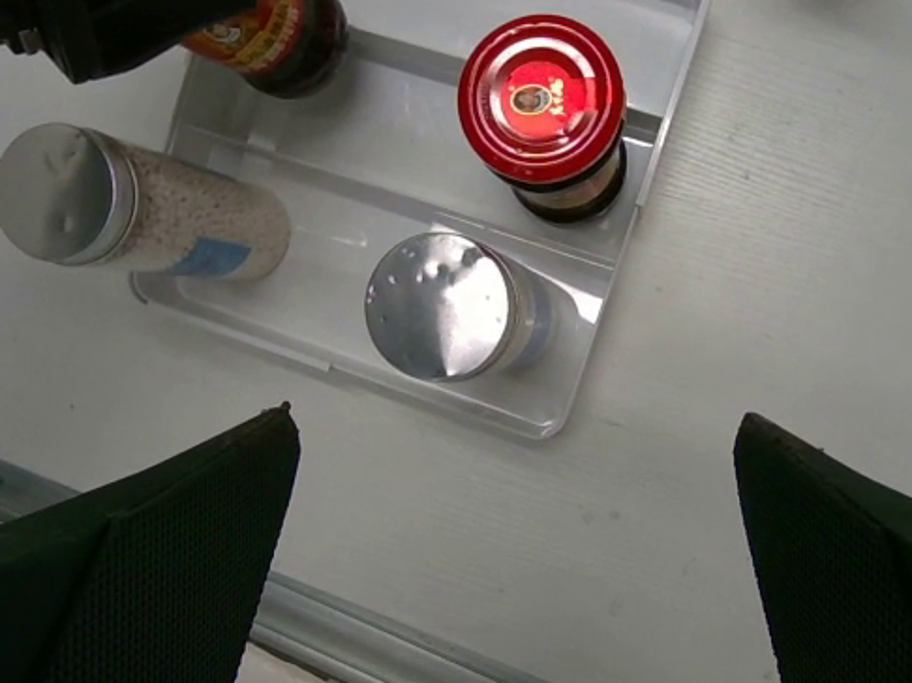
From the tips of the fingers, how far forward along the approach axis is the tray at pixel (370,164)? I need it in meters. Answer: About 0.276 m
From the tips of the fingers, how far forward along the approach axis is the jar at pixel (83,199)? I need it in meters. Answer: About 0.150 m
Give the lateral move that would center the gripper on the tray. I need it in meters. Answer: Left: 0.099 m
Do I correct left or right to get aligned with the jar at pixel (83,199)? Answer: Left
